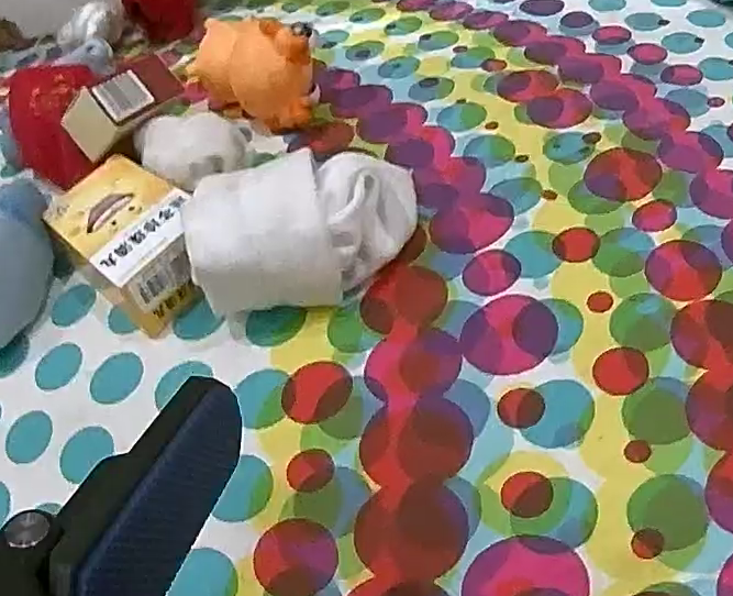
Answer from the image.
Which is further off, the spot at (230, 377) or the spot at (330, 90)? The spot at (330, 90)
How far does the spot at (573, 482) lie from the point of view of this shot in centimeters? 18.8 cm
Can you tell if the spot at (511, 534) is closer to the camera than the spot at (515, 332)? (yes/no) Yes
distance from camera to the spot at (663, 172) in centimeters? 26.2 cm
